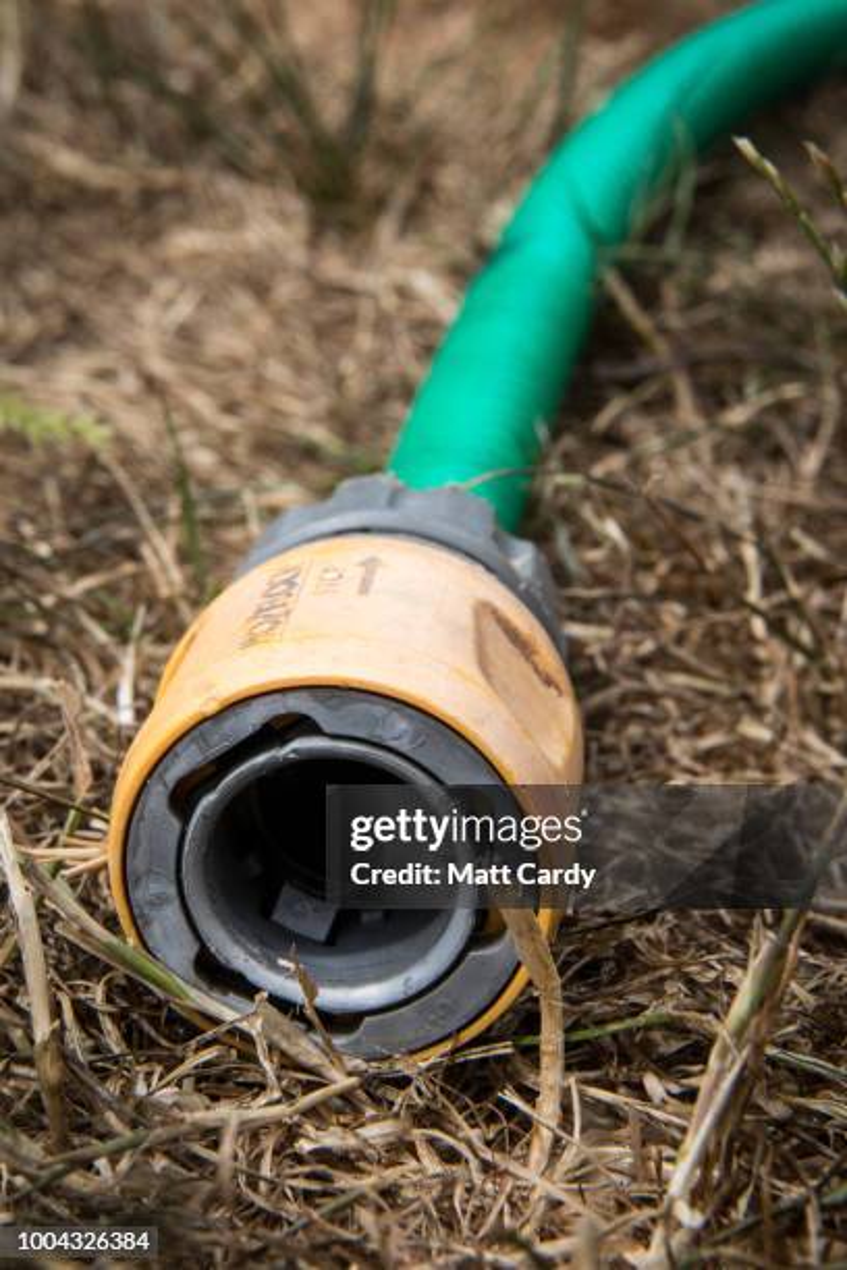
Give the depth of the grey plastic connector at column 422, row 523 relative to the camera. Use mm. 214 millimetres
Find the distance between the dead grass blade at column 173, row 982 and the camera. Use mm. 199 millimetres
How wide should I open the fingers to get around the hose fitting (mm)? 35 millimetres
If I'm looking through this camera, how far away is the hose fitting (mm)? 191 millimetres
